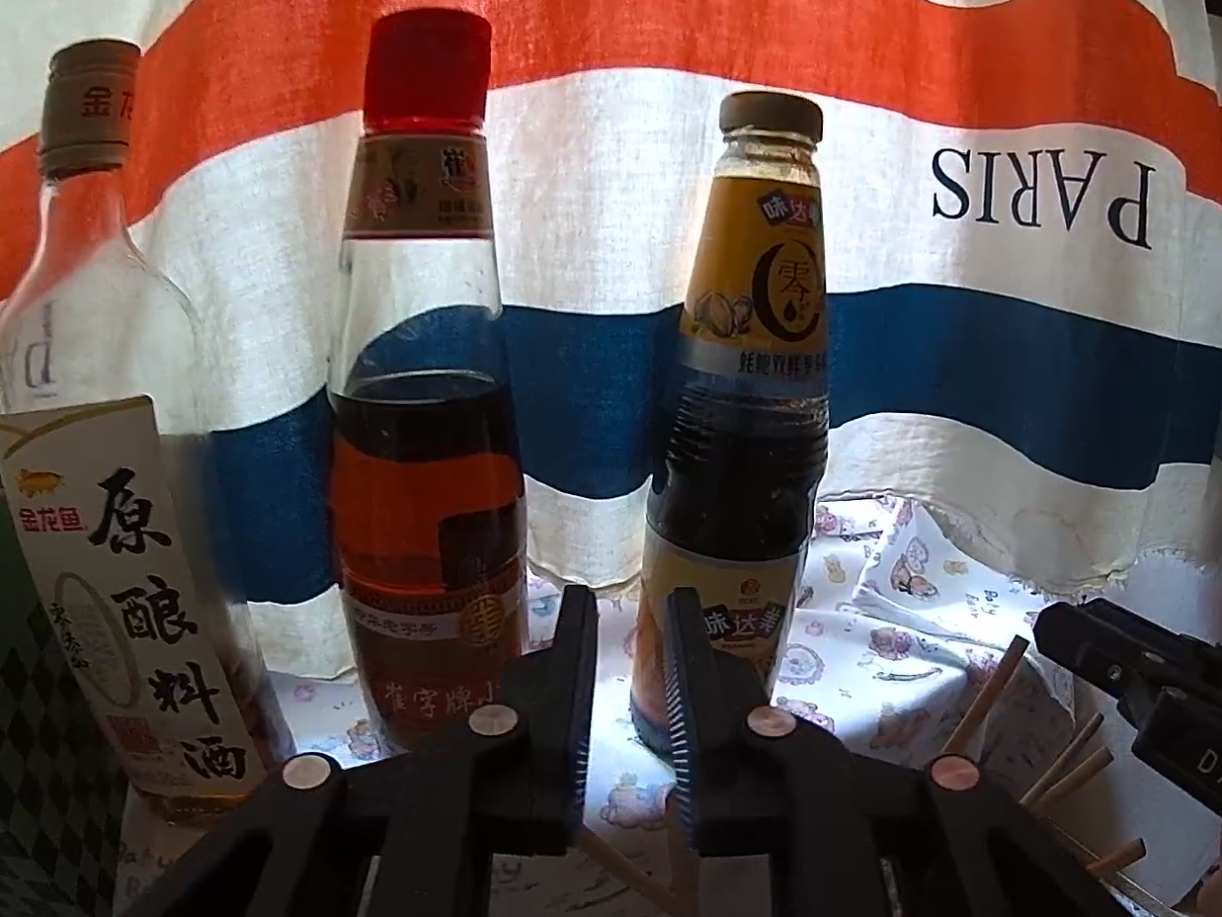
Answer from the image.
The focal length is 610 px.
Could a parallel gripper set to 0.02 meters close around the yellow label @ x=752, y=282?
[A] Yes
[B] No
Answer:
B
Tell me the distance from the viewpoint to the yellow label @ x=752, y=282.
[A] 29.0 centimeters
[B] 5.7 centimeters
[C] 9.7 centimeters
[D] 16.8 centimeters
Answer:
D
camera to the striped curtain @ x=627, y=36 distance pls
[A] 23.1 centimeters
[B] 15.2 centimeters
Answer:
B
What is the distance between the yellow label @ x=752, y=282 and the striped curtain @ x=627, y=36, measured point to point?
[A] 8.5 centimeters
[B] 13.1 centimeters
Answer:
A
